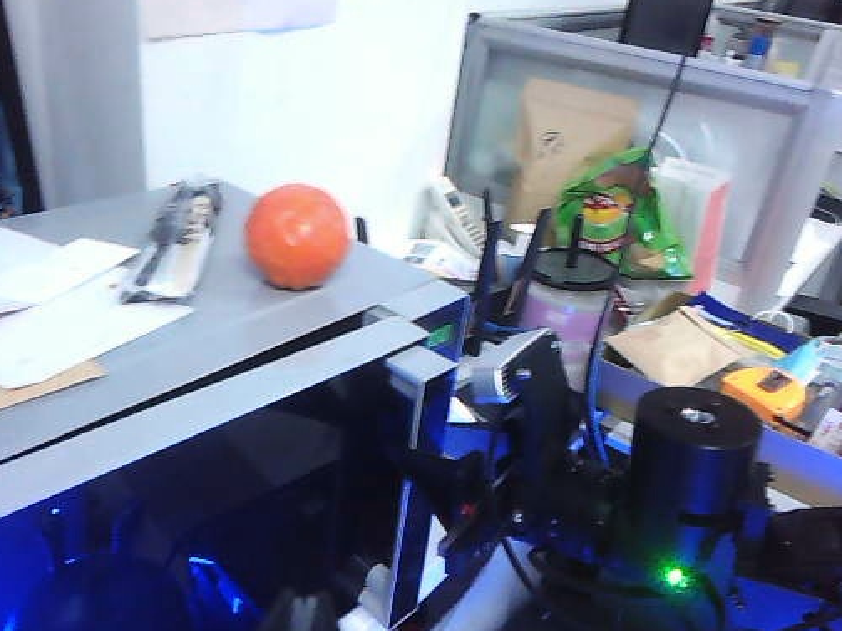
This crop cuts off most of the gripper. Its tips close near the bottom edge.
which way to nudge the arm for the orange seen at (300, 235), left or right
left

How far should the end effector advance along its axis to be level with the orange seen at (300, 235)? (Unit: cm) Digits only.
41.0

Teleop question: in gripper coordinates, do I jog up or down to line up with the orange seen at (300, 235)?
down

